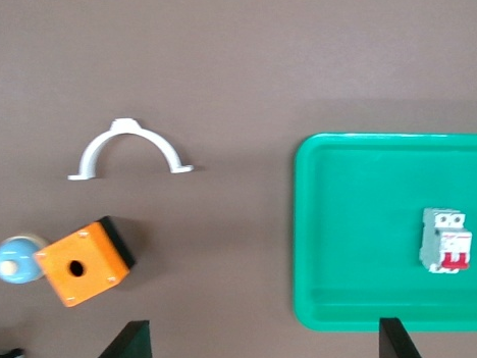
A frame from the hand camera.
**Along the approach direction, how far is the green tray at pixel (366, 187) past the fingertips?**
35.7 centimeters

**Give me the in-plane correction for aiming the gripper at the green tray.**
right: 11.3 centimeters, up: 1.3 centimeters

